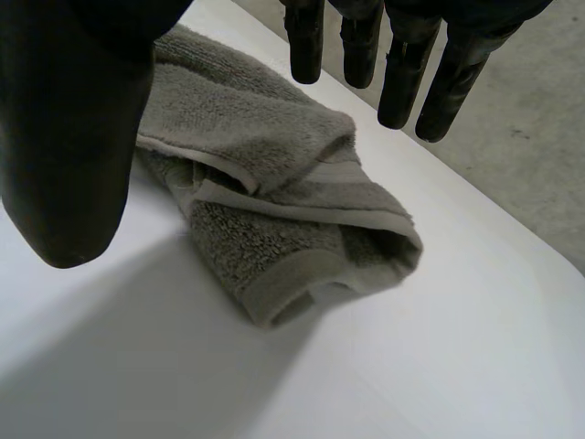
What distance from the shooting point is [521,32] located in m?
0.531

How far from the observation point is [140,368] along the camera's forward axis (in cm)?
13.9

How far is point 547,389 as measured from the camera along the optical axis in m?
0.280

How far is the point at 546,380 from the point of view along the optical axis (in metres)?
0.287

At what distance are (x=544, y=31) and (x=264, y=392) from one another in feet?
2.067

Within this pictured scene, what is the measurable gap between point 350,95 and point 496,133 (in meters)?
0.252

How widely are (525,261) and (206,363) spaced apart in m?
0.489

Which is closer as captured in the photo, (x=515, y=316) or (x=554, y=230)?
(x=515, y=316)

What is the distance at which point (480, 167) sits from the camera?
618 millimetres

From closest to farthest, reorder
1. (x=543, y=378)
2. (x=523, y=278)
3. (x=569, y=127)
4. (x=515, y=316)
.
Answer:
(x=543, y=378)
(x=515, y=316)
(x=523, y=278)
(x=569, y=127)

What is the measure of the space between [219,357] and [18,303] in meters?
0.081

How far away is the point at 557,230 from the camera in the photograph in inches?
23.56

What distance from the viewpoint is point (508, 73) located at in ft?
1.821

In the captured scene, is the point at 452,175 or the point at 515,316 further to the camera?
the point at 452,175

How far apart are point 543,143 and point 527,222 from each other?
13.6 centimetres

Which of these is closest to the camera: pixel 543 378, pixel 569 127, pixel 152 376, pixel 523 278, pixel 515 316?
pixel 152 376

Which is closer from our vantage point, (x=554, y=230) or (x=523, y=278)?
(x=523, y=278)

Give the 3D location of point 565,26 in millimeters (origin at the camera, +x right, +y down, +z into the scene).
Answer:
(392, -270, 507)

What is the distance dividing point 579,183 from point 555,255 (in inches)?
4.73

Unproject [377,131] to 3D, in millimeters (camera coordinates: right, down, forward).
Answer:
(144, -139, 586)

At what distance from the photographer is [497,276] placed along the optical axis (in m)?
0.399

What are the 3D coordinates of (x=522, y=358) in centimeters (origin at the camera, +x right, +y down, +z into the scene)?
(18.9, 11.6, 29.0)

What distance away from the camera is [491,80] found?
56.8 cm
